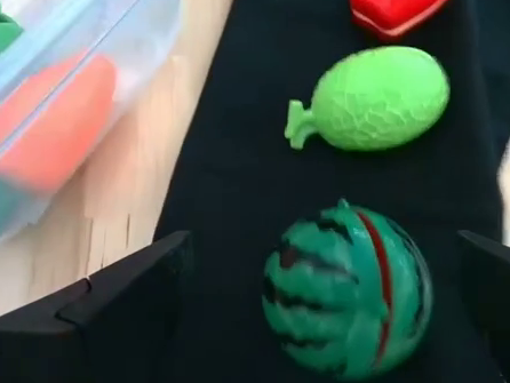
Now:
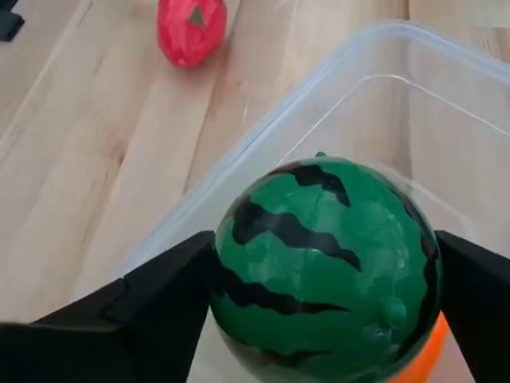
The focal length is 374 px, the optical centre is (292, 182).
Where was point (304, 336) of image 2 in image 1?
moved
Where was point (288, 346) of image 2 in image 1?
moved
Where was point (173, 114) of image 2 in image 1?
out of view
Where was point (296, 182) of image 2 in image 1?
moved
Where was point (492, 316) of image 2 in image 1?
on the gripper
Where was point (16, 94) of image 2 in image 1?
out of view
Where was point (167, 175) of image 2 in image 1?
out of view
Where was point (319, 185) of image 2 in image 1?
moved
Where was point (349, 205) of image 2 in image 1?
moved
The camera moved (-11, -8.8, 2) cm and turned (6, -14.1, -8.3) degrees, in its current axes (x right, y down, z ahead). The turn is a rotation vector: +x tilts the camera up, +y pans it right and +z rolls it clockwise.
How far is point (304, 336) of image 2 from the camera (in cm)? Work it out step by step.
In image 1: it moved, so can't triangulate
Estimated depth: about 8.0 cm
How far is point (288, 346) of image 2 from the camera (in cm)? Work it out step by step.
In image 1: it moved, so can't triangulate
Estimated depth: about 8.1 cm
